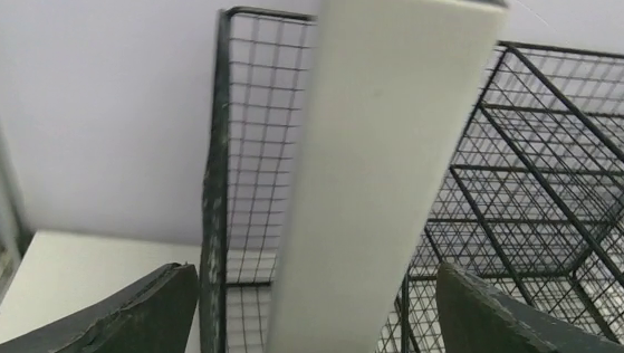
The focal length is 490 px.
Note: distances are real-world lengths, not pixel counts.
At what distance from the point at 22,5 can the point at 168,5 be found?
92mm

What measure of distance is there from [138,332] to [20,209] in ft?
1.254

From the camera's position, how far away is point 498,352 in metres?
0.095

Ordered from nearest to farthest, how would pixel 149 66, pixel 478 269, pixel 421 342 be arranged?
pixel 149 66, pixel 421 342, pixel 478 269

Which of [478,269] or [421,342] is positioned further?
[478,269]

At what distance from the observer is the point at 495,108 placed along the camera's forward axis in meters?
0.356

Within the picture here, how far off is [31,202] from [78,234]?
0.156 feet

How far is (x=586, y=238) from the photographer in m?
0.253

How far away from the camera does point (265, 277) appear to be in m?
0.445

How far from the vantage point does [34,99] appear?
36.1cm

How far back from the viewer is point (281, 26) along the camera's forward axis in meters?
0.331

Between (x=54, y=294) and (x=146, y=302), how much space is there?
1.110ft

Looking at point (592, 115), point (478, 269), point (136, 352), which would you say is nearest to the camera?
point (136, 352)

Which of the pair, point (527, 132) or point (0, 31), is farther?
point (527, 132)

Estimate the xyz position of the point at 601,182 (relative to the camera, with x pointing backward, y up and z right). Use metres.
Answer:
(-0.436, -0.006, 0.263)

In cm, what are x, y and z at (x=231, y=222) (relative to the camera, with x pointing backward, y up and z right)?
(-43.0, -4.2, -7.1)

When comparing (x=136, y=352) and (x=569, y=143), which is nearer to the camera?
(x=136, y=352)

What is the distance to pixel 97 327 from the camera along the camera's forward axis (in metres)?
0.090

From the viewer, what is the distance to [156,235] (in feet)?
1.477

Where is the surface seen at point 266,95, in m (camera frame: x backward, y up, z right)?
(-0.356, 0.058, -0.033)

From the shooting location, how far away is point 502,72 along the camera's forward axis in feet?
1.149

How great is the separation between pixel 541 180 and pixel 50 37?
1.080 ft

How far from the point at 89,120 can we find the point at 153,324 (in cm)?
30.2
